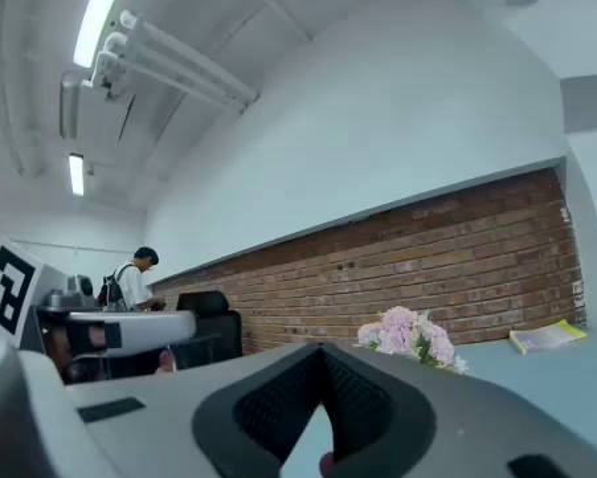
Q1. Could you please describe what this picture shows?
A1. It shows a wide-angle indoor view past a dark gripper, with a person beside an office chair, a bunch of flowers, and a partly brick wall under a white ceiling with lights and pipes.

Q2. Give an estimate of the distance between the spot at pixel (446, 126) and the pink flowers seen at (411, 336). Answer in centimetres. Digits only.
A2. 86.9

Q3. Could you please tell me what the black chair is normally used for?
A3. It is normally used for sitting on, for example while working at a desk.

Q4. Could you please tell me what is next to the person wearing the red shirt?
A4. The person's shirt is actually white; a black chair is nearby.

Q5. Let me know whether the spot at pixel (430, 272) is farther from the camera than 140 cm.
A5. nope

Q6. How far off is the pink flowers seen at (411, 336) from whoever took this picture in centimetres? Digits only.
A6. 26.7

